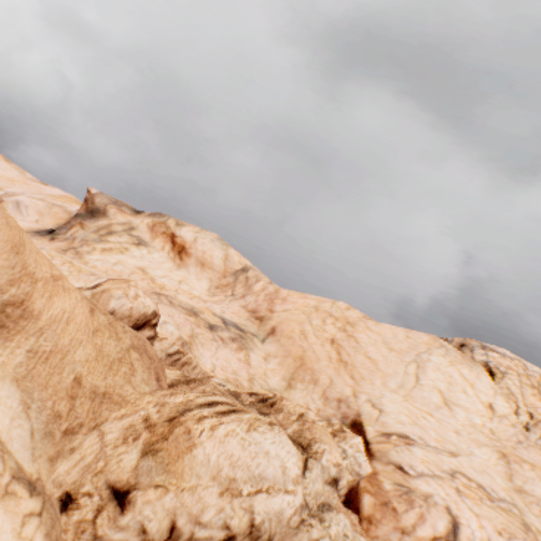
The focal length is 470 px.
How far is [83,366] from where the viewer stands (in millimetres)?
10024

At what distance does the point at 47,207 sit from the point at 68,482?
3360cm

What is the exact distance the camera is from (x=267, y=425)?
33.4ft

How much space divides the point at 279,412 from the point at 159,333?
315 inches

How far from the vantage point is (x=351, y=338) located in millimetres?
25791

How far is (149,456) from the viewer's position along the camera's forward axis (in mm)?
9640

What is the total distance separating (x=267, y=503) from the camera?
29.8 feet

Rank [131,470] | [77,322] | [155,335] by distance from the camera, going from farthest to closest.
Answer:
[155,335] > [77,322] > [131,470]

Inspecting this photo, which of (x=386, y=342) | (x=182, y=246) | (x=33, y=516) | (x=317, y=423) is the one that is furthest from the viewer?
(x=182, y=246)

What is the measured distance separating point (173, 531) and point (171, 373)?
20.2 feet

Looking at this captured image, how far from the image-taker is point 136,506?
859 centimetres

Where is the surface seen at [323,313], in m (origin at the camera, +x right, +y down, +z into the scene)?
(2.86, 2.58, 27.96)

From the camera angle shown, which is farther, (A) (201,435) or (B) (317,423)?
(B) (317,423)

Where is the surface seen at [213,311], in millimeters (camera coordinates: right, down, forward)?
(-3430, 2460, 26871)

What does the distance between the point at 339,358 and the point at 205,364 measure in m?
7.26

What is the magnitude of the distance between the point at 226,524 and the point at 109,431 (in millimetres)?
3413

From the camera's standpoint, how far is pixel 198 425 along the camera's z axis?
9.78 meters

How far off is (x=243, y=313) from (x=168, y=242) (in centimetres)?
830

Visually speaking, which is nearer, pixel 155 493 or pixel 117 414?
pixel 155 493

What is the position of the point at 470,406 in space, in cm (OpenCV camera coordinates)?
(886, 627, 2280)

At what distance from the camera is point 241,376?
22.1 meters

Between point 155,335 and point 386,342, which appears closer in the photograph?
point 155,335

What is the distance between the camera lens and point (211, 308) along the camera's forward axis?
90.1ft
